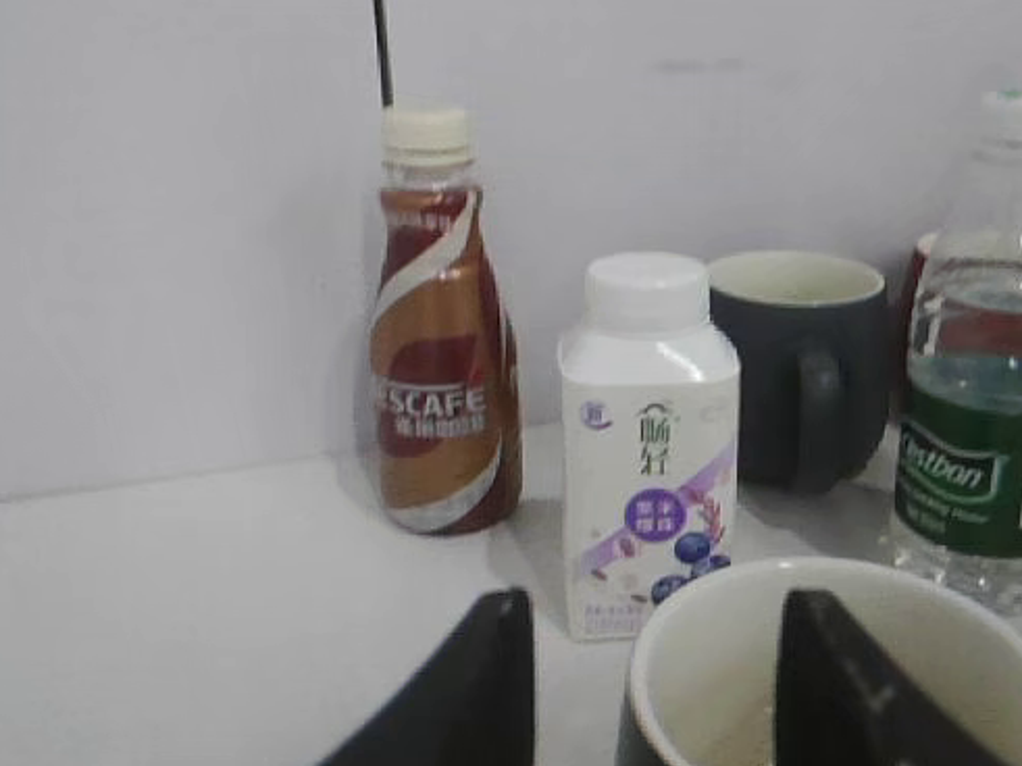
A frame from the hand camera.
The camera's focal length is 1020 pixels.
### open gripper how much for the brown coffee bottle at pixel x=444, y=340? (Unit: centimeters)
4.8 centimeters.

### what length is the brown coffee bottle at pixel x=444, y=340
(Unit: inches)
6.1 inches.

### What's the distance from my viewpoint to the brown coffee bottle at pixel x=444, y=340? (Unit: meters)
0.367 meters.

